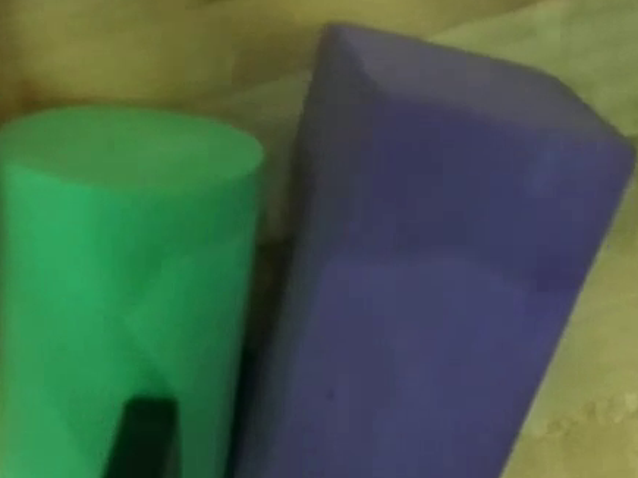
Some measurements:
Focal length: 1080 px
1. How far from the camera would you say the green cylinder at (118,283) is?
Approximately 14.0 centimetres.
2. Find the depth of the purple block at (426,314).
Its depth is about 14.3 centimetres.
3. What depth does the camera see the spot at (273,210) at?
Approximately 17.8 centimetres.
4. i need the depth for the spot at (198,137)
15.8 centimetres.
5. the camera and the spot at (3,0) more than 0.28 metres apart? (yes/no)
no
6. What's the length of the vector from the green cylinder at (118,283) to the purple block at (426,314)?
Estimated: 4.1 centimetres.
